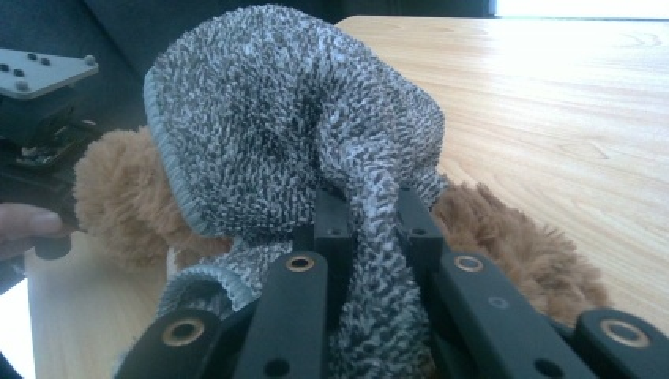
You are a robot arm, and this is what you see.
camera to pixel x=297, y=93 distance pls
~9.7 centimeters.
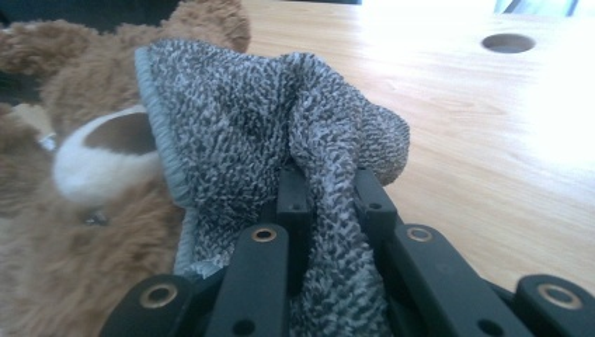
camera to pixel x=306, y=260 distance pls
~7.7 centimeters.
